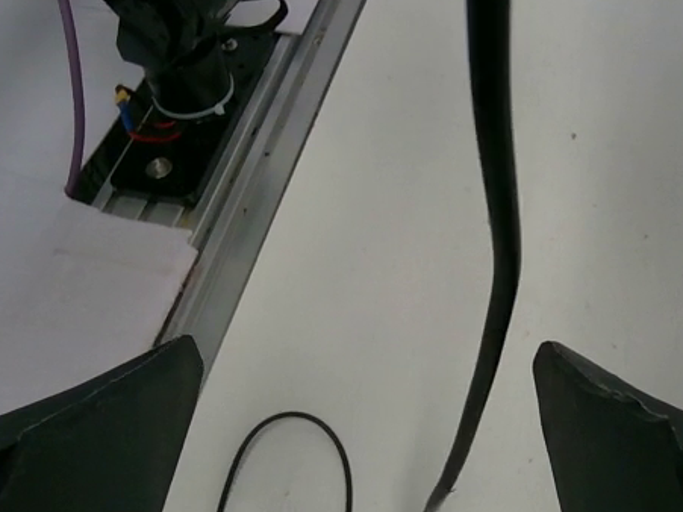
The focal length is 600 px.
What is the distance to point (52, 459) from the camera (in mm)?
87

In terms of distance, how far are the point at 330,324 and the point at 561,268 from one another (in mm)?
161

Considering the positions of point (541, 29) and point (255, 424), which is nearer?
point (255, 424)

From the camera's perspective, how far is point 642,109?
0.478 meters

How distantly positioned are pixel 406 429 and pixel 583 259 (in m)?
0.172

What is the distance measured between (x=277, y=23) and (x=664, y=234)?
376mm

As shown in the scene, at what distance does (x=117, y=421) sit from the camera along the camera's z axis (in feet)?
0.355

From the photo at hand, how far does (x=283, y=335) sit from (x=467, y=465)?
5.49 inches

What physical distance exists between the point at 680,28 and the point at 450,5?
216 millimetres

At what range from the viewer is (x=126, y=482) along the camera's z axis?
0.111 m

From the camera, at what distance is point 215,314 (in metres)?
0.401

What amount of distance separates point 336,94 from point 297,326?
22.3cm

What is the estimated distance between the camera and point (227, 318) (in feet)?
1.307

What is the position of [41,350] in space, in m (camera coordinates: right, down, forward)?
(-0.190, 0.061, 0.390)

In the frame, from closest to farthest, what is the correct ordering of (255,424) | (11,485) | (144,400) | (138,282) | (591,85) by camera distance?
(11,485) < (144,400) < (255,424) < (138,282) < (591,85)

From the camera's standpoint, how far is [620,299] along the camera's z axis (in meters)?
0.378

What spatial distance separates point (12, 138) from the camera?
1.678 ft

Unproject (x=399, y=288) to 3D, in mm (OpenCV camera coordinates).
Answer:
(39, 22, 396)

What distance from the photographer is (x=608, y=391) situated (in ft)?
0.343

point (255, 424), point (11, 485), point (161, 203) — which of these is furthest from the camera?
point (161, 203)

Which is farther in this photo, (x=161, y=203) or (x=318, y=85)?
(x=318, y=85)

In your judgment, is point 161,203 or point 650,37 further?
point 650,37

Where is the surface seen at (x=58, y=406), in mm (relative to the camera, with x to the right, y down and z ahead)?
(-47, 25, 101)
